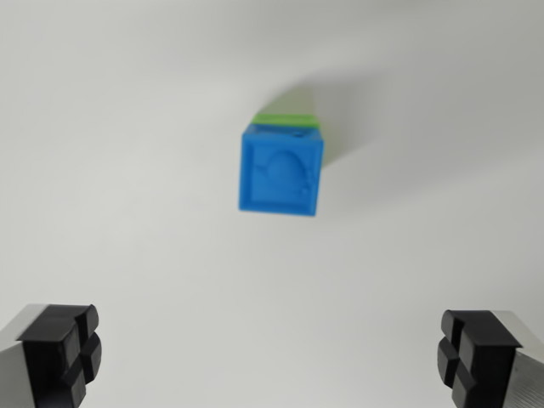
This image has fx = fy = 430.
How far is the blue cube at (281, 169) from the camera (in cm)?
28.7
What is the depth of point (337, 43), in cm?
36.0
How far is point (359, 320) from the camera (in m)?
0.439
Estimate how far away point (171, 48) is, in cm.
36.4
